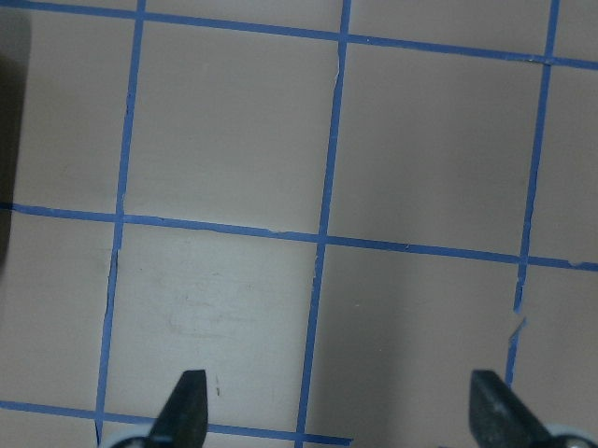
Question: Estimate the distance between the camera and the point at column 414, row 326.
Answer: 51.8cm.

Question: the depth at the point at column 285, row 282?
Answer: 51.6cm.

Question: how far is it the point at column 491, row 63 to the point at column 389, row 301
Answer: 30.7cm.

